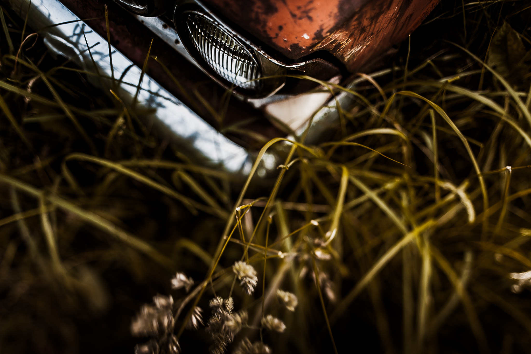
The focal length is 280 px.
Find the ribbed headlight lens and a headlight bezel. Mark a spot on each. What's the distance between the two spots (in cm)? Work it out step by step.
Ribbed headlight lens: pixel (224, 52), depth ≈ 34.8 cm
Headlight bezel: pixel (249, 49), depth ≈ 33.5 cm
Difference in the image plane ≈ 3.2 cm
Depth difference = 34.8 - 33.5 = 1.3 cm
Straight-line distance = sqrt(difference in the image plane^2 + depth difference^2) = sqrt(3.2^2 + 1.3^2) = 3.5 cm
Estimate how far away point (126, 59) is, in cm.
40.6
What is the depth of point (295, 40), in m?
0.315
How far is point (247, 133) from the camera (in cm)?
48.7
